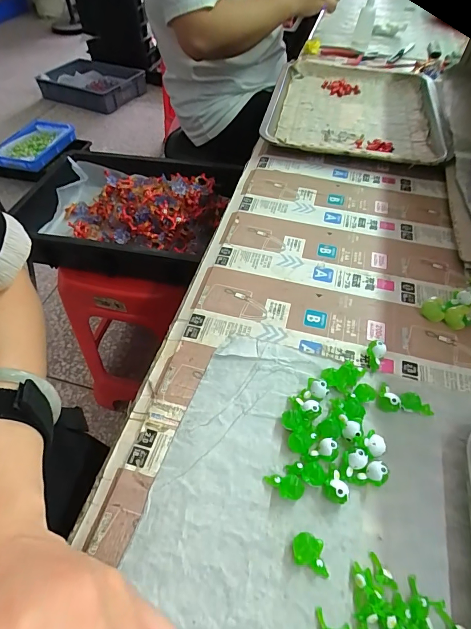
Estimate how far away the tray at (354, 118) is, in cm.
57.0
